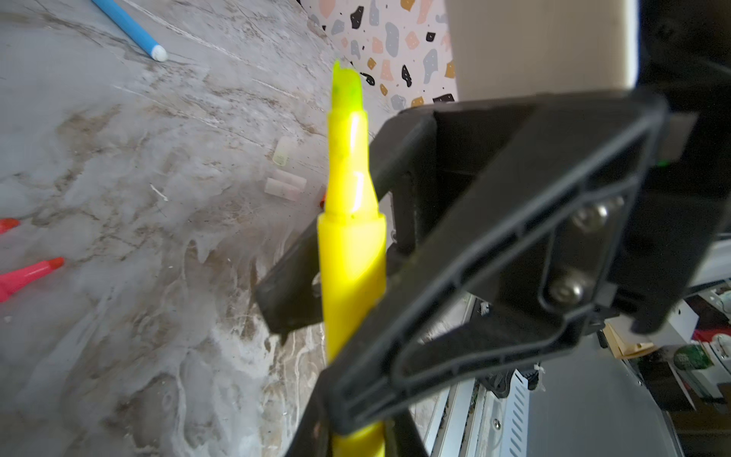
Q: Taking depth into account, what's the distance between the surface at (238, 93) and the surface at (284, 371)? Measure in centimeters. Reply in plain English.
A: 31.2cm or so.
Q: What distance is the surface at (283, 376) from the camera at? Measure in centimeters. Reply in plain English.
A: Maybe 20.1cm.
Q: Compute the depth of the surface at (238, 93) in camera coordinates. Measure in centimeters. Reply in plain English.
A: It's about 32.7cm away.
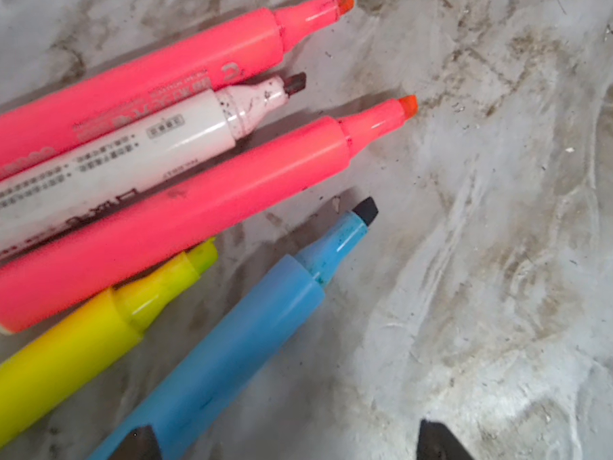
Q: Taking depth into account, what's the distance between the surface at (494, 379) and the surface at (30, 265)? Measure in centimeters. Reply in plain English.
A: 12.7cm or so.
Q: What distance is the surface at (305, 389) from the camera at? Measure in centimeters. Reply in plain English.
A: Maybe 12.8cm.
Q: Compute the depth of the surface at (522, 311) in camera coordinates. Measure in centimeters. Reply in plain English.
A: It's about 13.9cm away.
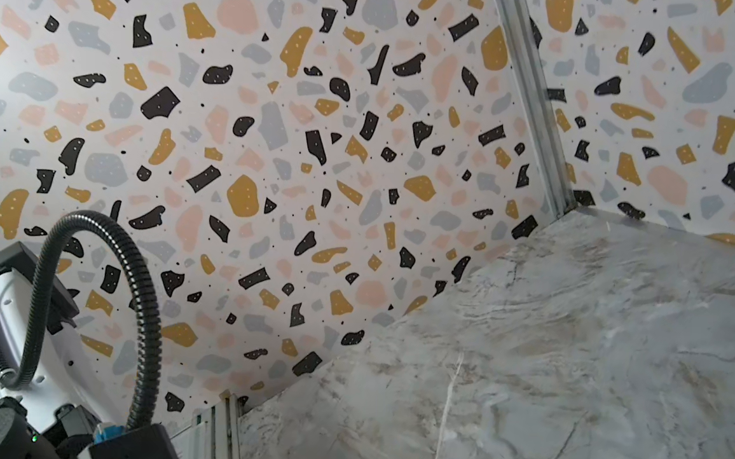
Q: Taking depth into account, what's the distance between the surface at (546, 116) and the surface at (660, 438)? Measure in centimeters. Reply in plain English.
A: 54.4cm or so.
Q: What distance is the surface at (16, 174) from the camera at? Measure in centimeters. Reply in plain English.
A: Maybe 58.7cm.
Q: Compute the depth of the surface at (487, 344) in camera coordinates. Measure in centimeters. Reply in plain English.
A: It's about 63.4cm away.
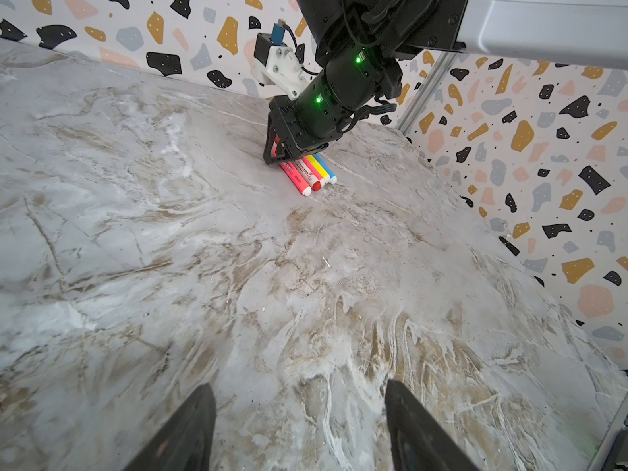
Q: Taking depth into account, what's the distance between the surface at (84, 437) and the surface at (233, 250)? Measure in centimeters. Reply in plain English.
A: 18.1cm or so.
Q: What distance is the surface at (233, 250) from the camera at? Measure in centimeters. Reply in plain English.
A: Maybe 29.6cm.
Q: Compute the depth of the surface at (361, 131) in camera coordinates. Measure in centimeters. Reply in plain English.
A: It's about 68.7cm away.
